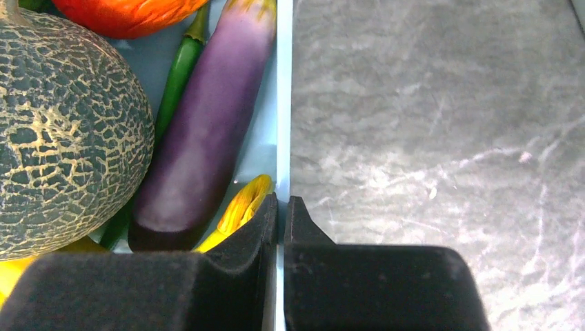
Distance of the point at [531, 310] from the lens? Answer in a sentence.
Looking through the camera, the point at [531, 310] is about 27.6 centimetres away.
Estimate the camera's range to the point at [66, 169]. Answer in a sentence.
Along the camera's viewing axis, the point at [66, 169] is 11.2 centimetres out.
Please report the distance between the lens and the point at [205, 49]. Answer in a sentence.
In camera coordinates, the point at [205, 49] has a depth of 16.2 centimetres.
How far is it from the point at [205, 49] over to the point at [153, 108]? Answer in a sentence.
As the crow flies, the point at [205, 49] to the point at [153, 108] is 5.0 centimetres.
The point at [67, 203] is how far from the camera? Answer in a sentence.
From the viewpoint of this photo, the point at [67, 203] is 11.6 centimetres away.
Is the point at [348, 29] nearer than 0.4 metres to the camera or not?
yes
